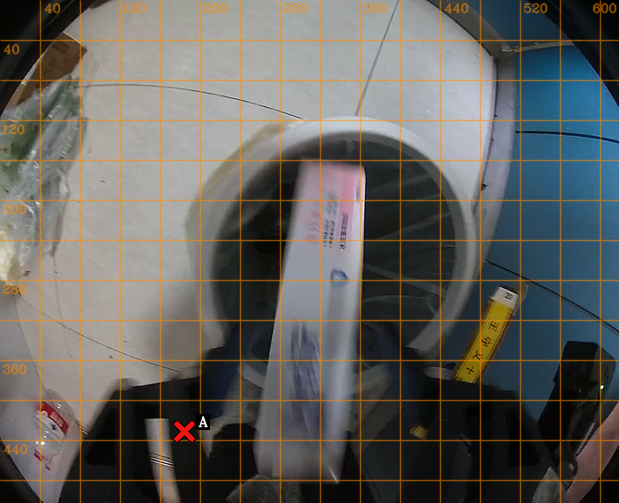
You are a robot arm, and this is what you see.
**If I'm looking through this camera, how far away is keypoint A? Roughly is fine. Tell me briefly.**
Roughly 0.05 m.

